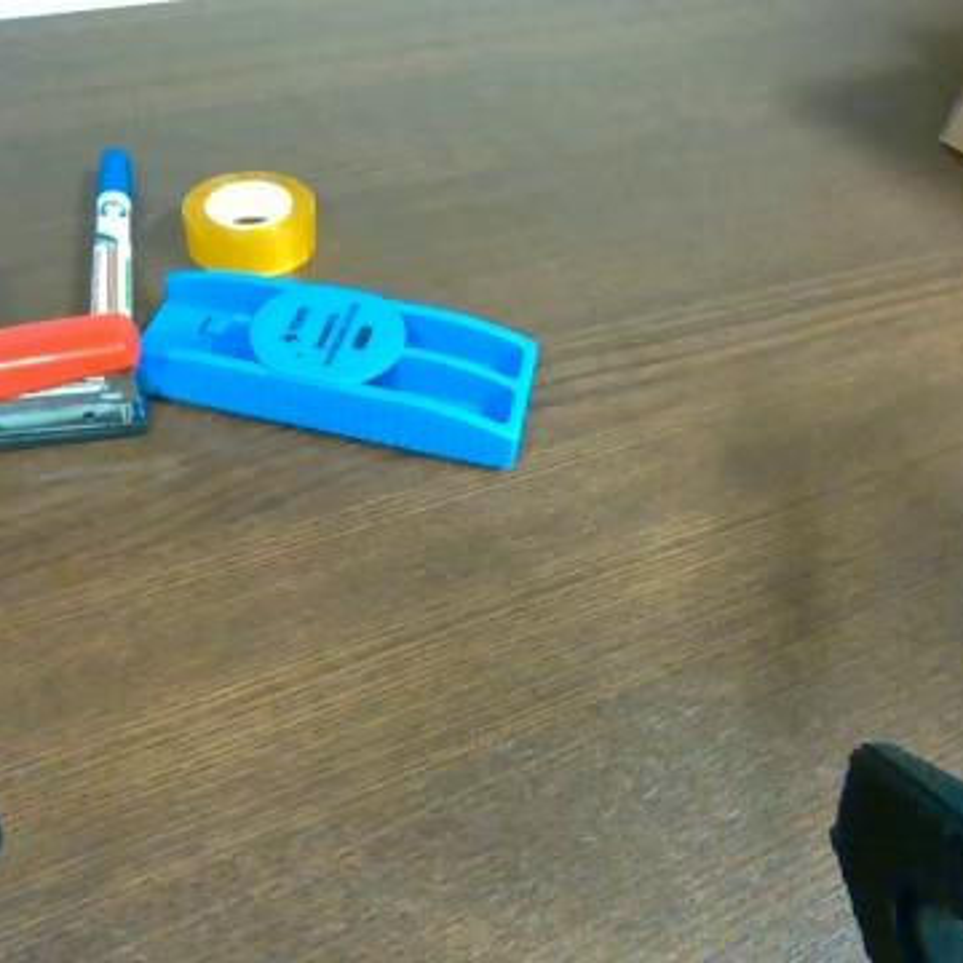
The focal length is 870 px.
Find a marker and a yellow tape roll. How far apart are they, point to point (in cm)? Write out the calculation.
Marker: pixel (113, 209), depth: about 36.2 cm
Yellow tape roll: pixel (250, 212), depth: about 35.9 cm
Offset across the image: about 5.8 cm
Depth offset = 36.2 - 35.9 = 0.3 cm
Total distance = sqrt(offset across the image^2 + depth offset^2) = sqrt(5.8^2 + 0.3^2) = 5.8 cm
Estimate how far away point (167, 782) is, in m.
0.224
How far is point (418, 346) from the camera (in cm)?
30.4
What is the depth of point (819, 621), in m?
0.270
